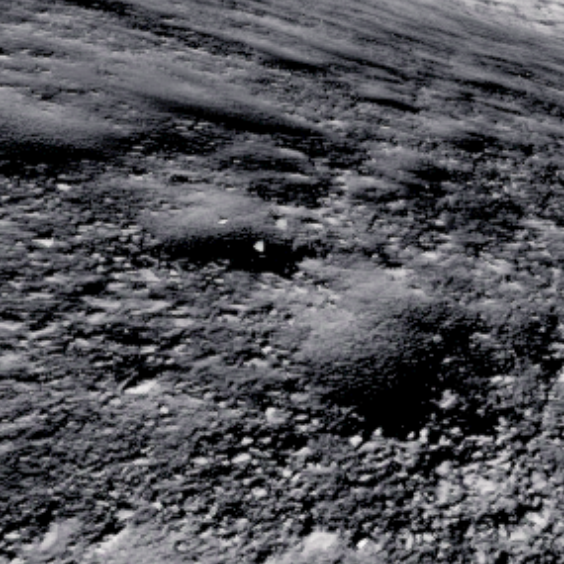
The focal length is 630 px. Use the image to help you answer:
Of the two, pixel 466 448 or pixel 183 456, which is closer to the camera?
pixel 183 456

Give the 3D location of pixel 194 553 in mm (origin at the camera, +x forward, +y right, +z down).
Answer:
(1644, -191, 650)

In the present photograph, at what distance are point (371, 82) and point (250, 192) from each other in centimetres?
417

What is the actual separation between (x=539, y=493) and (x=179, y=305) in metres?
1.46

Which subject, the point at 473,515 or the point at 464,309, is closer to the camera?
the point at 473,515

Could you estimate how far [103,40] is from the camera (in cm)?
548

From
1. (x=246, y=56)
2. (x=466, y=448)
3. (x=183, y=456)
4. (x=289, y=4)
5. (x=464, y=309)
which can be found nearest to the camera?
(x=183, y=456)

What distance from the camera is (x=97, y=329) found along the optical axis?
7.54ft

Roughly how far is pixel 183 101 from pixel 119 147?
1.13m

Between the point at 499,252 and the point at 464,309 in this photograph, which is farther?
the point at 499,252

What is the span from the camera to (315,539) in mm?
1734

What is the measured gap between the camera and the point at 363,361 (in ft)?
8.06

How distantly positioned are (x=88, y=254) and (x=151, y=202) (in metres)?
0.59

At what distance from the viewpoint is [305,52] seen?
7.56 metres

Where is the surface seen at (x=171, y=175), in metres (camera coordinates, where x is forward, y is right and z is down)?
(3.52, -0.56, -0.58)

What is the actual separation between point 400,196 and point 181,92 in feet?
6.10

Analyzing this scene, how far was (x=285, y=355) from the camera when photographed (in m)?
2.39

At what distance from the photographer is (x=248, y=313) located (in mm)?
2569

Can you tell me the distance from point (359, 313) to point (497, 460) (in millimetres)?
884

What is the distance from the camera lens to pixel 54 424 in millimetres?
1912

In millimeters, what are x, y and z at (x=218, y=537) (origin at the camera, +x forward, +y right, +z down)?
(1692, -140, 635)

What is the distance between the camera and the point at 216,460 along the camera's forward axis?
1.90 meters

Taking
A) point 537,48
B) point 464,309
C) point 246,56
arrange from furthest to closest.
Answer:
point 537,48
point 246,56
point 464,309
